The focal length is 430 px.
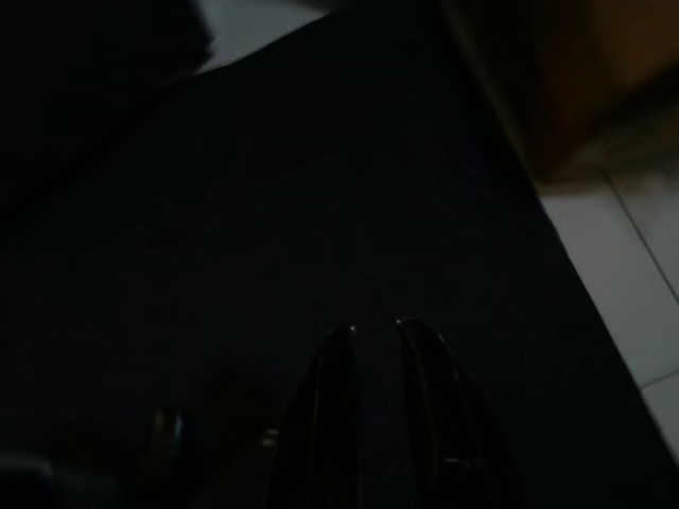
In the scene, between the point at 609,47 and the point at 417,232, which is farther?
the point at 417,232

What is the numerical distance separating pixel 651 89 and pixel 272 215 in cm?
50.4

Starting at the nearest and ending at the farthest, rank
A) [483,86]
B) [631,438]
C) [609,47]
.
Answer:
1. [609,47]
2. [631,438]
3. [483,86]

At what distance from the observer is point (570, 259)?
637mm

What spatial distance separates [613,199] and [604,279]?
0.416 ft

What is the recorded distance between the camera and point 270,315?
25.86 inches

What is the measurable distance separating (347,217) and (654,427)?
0.516 m

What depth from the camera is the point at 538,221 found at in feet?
2.134

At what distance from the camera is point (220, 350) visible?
2.138 ft

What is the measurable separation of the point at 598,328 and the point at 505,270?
0.495ft

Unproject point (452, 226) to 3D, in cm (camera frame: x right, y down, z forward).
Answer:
(17.2, -3.6, 65.8)

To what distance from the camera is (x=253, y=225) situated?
2.266 feet

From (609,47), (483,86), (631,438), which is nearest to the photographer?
(609,47)

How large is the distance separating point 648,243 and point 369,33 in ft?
1.917

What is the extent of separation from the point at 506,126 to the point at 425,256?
0.252 meters

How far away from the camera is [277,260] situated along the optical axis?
674 mm

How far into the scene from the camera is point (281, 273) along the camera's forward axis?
669 mm

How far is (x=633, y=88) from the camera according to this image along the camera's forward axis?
0.422m

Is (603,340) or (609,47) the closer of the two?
(609,47)

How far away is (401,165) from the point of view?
0.689 meters

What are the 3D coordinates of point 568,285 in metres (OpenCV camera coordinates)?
(0.335, 0.053, 0.629)

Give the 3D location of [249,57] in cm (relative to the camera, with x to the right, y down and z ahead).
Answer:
(-16.7, -35.6, 79.6)

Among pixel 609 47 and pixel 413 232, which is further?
pixel 413 232
